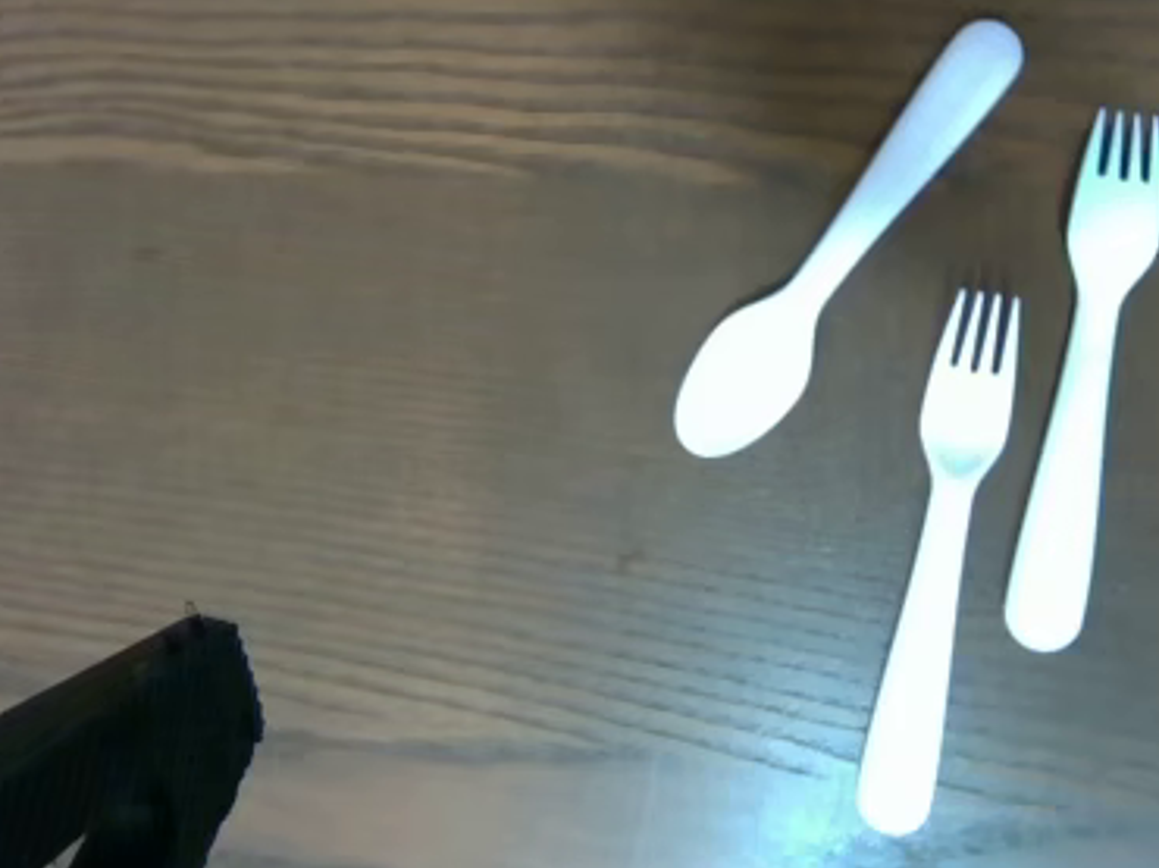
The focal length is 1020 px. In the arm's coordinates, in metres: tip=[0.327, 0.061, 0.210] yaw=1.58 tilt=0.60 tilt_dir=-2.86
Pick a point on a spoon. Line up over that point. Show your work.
Spoon: at (750, 368)
Spot straight below the gripper: (834, 512)
Gap right in the picture ≈ -0.026 m
Gap up in the picture ≈ 0.044 m
Picture right, in the arm's axes = (cos(yaw), sin(yaw)) = (cos(1.58), sin(1.58)) = (-0.009, 1.000)
Picture up, in the arm's axes = (-sin(yaw), cos(yaw)) = (-1.000, -0.009)
Move = gap right · picture right + gap up · picture up = -0.026 · (-0.009, 1.000) + 0.044 · (-1.000, -0.009) = (-0.044, -0.026) m
Goal = tip + move = (0.327, 0.061) + (-0.044, -0.026) = (0.283, 0.035) m
Distance to move = √((-0.044)² + (-0.026)²) = 0.051 m
Lined up before the move (within 0.02 m)? 0.051 ≥ 0.02, so no
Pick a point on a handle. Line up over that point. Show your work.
Handle: at (966, 83)
Spot straight below the gripper: (834, 512)
Gap right in the picture ≈ 0.041 m
Gap up in the picture ≈ 0.132 m
Picture right, in the arm's axes = (cos(yaw), sin(yaw)) = (cos(1.58), sin(1.58)) = (-0.009, 1.000)
Picture up, in the arm's axes = (-sin(yaw), cos(yaw)) = (-1.000, -0.009)
Move = gap right · picture right + gap up · picture up = 0.041 · (-0.009, 1.000) + 0.132 · (-1.000, -0.009) = (-0.132, 0.040) m
Goal = tip + move = (0.327, 0.061) + (-0.132, 0.040) = (0.195, 0.101) m
Distance to move = √((-0.132)² + 0.040²) = 0.138 m
Lined up before the move (within 0.02 m)? 0.138 ≥ 0.02, so no
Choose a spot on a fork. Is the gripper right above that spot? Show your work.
Fork: at (1119, 189)
Spot straight below the gripper: (834, 512)
Gap right in the picture ≈ 0.084 m
Gap up in the picture ≈ 0.096 m
Picture right, in the arm's axes = (cos(yaw), sin(yaw)) = (cos(1.58), sin(1.58)) = (-0.009, 1.000)
Picture up, in the arm's axes = (-sin(yaw), cos(yaw)) = (-1.000, -0.009)
Move = gap right · picture right + gap up · picture up = 0.084 · (-0.009, 1.000) + 0.096 · (-1.000, -0.009) = (-0.097, 0.083) m
Goal = tip + move = (0.327, 0.061) + (-0.097, 0.083) = (0.230, 0.144) m
Distance to move = √((-0.097)² + 0.083²) = 0.128 m
Lined up (within 0.02 m)? 0.128 ≥ 0.02, so no
